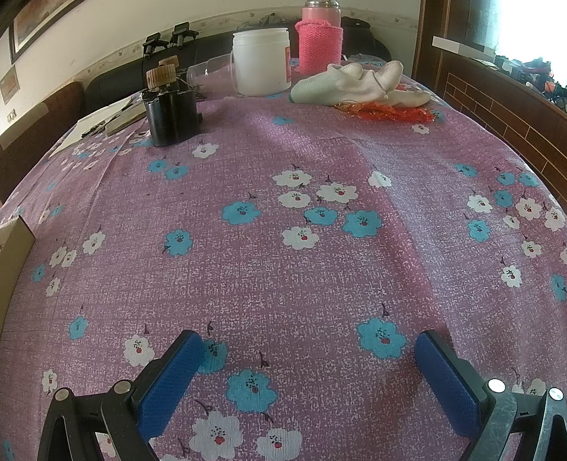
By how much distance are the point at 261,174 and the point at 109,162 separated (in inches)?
8.10

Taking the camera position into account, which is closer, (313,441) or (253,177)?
(313,441)

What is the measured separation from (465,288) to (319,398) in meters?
0.101

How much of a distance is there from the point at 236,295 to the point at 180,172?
140 mm

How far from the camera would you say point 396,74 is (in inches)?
8.46

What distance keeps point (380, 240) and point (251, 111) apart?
0.201 metres

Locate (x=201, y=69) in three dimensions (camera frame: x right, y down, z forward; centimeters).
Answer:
(-13.3, -25.4, 32.8)

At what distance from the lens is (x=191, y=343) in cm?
9.4

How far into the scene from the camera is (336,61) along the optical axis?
382 mm

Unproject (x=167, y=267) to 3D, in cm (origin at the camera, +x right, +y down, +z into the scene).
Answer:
(-7.1, 2.1, 14.3)

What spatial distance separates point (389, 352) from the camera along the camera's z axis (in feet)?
0.323

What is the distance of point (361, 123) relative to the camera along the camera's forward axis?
23.8cm

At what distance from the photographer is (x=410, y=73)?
47.26 inches

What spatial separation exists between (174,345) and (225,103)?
28.0 centimetres

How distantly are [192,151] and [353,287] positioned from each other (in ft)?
0.667

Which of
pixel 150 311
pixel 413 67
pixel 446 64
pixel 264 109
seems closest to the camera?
pixel 150 311

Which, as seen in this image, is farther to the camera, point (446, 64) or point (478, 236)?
point (446, 64)

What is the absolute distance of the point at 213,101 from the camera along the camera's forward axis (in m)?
0.298

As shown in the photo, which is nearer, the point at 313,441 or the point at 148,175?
the point at 313,441

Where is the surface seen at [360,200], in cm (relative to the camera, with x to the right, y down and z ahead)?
(5.2, -2.1, 16.8)

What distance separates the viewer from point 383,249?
138mm

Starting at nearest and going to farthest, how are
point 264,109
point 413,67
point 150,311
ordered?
1. point 150,311
2. point 264,109
3. point 413,67

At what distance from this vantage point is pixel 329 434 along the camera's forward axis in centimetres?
7.7
